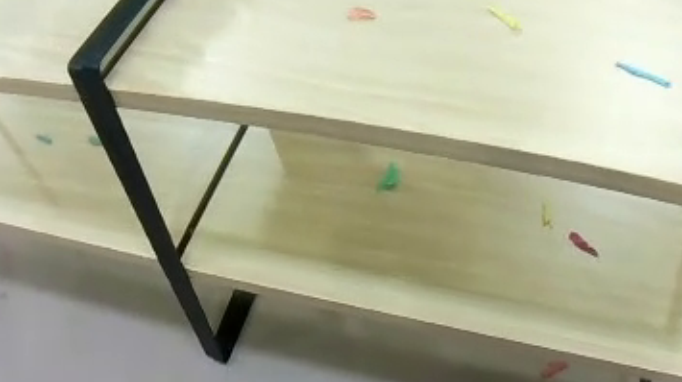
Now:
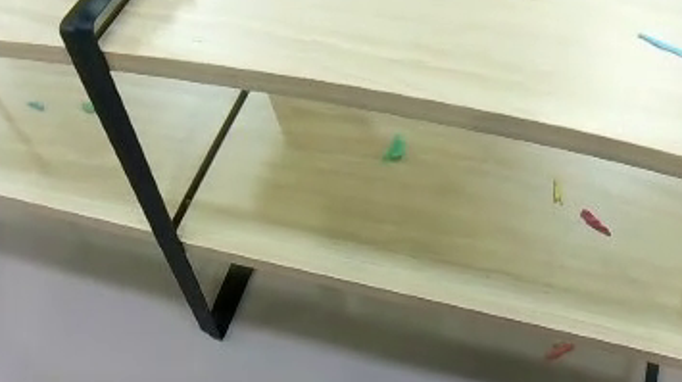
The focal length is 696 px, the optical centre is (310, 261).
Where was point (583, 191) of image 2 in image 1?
[571, 214]
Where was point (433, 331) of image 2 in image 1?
[431, 353]
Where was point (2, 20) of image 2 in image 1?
[13, 58]
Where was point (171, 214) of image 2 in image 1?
[176, 241]
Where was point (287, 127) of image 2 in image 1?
[285, 159]
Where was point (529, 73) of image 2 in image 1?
[511, 105]
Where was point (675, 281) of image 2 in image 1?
[662, 299]
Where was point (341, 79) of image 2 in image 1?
[334, 114]
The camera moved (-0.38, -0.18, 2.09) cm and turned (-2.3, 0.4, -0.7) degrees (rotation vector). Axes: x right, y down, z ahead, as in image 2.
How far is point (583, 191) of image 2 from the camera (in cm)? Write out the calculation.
In image 1: (571, 214)
Lens distortion: too large to triangulate
Depth by eye ≈ 49.0 cm
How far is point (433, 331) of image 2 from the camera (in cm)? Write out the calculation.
In image 1: (431, 353)
Lens distortion: small
Corrected for the turn = (431, 353) rotated by (2.3, -0.4, 0.7) degrees = (425, 326)
Disparity in x = 425 − 433 = -8 px, too small to triangulate
Depth by eye ≈ 61.8 cm
